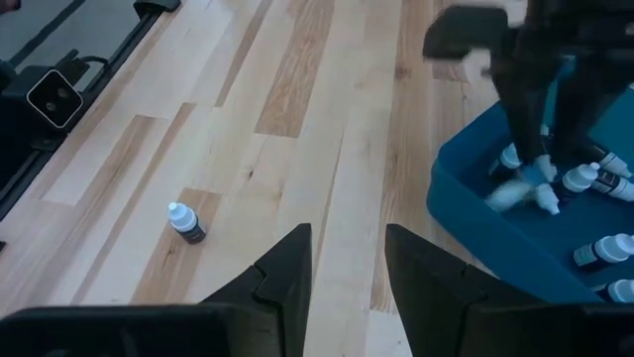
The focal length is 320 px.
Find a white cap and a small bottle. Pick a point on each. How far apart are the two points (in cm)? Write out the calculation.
White cap: at (580, 178), depth ~ 24.9 cm
Small bottle: at (183, 218), depth ~ 23.7 cm
Gap in the image plane ~ 30.5 cm
Depth gap = 24.9 - 23.7 = 1.2 cm
Straight-line distance = sqrt(gap in the image plane**2 + depth gap**2) = sqrt(30.5**2 + 1.2**2) = 30.5 cm
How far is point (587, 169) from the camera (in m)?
0.246
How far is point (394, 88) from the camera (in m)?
0.360
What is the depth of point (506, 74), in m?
0.220
